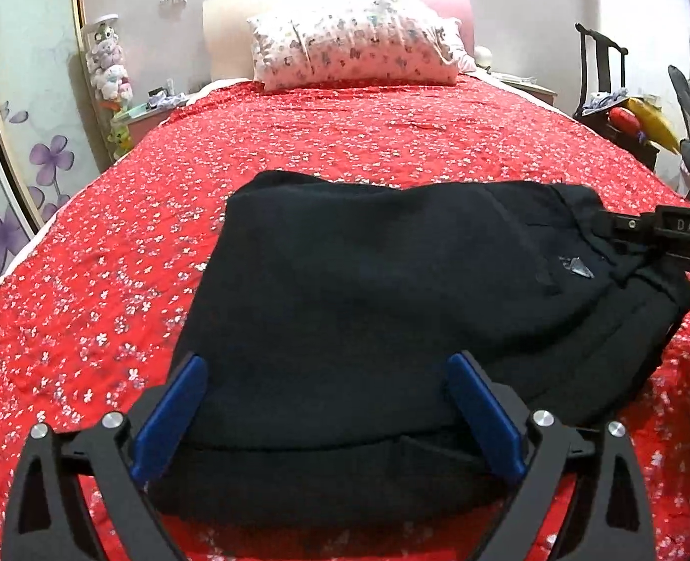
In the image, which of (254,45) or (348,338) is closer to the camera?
(348,338)

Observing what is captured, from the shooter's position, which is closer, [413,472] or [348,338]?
[413,472]

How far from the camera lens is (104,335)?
190 millimetres

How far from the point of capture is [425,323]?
0.410 ft

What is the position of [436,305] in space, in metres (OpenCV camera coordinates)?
(0.041, 0.011, 0.130)

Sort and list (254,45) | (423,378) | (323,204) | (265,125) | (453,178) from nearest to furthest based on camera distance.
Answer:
1. (423,378)
2. (323,204)
3. (453,178)
4. (265,125)
5. (254,45)

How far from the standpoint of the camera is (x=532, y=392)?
0.102 m

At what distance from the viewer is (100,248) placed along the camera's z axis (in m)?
0.289

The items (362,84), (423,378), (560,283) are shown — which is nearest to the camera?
(423,378)

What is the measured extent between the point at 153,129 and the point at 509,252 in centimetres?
101.5

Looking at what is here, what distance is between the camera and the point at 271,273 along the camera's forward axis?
146 mm

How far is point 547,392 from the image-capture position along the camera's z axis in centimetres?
10.0

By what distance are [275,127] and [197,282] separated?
0.470 metres

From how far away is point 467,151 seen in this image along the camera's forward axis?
0.427m

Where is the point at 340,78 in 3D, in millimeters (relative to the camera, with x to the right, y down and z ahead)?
(-7, -681, 860)

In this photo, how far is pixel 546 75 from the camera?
136.0cm

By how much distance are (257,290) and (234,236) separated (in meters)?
0.046

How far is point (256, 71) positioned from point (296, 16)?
44.7cm

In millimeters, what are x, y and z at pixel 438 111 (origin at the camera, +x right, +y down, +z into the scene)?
(225, -394, 612)

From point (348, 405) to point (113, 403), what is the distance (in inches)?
6.49

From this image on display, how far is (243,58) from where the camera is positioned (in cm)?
122.4

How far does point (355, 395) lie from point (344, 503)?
0.042 metres
